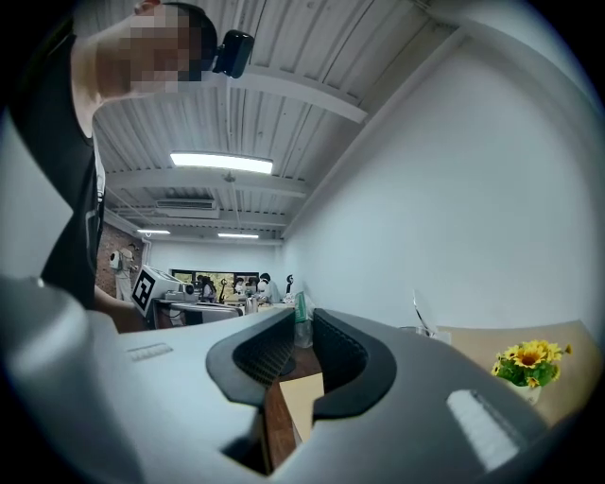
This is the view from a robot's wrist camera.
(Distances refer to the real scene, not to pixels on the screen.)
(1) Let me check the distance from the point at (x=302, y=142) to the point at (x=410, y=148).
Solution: 131 centimetres.
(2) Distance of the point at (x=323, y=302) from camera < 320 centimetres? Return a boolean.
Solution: True
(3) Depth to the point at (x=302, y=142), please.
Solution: 164 centimetres.
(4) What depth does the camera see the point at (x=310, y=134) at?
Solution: 153 centimetres.
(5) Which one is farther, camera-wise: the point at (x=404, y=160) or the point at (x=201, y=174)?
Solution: The point at (x=201, y=174).
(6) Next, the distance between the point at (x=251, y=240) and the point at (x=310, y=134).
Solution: 329 centimetres.
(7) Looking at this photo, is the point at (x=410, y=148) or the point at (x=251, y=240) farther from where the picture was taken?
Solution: The point at (x=251, y=240).
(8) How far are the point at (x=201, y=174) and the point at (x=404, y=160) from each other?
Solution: 258 centimetres.
